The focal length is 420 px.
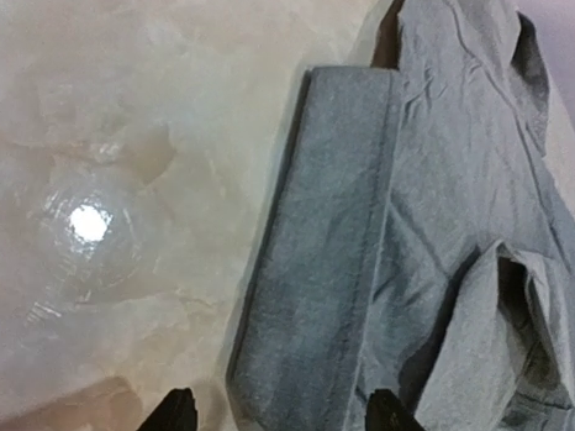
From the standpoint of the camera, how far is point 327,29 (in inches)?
7.36

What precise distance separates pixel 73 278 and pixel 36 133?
0.138 feet

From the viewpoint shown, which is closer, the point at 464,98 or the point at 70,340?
the point at 70,340

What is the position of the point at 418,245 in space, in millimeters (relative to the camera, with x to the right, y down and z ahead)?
(58, 13, 181)

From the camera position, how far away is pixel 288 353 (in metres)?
0.136

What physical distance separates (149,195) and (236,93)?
52 mm

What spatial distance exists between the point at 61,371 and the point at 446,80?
0.793 ft

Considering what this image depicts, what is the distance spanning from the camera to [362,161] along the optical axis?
16.4 cm

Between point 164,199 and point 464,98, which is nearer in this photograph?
point 164,199

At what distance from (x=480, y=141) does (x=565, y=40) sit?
38.3 centimetres

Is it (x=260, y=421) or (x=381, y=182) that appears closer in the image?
(x=260, y=421)

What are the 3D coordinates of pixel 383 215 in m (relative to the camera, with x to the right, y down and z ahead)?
(0.036, 0.000, 0.156)

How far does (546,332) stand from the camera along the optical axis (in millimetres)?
233

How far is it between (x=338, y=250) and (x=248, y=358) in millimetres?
50

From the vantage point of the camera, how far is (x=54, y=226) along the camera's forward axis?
104 millimetres

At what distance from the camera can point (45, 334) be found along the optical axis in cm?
9.8

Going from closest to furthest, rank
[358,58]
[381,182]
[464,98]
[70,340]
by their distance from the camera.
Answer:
[70,340], [381,182], [358,58], [464,98]

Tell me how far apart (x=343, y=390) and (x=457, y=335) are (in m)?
0.071

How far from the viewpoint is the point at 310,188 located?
0.513 feet

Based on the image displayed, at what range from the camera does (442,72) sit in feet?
0.758

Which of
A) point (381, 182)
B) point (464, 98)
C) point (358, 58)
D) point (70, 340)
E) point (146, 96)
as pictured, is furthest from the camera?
point (464, 98)

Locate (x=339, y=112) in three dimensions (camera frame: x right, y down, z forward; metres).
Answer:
(0.022, -0.042, 0.168)

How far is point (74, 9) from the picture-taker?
111 millimetres
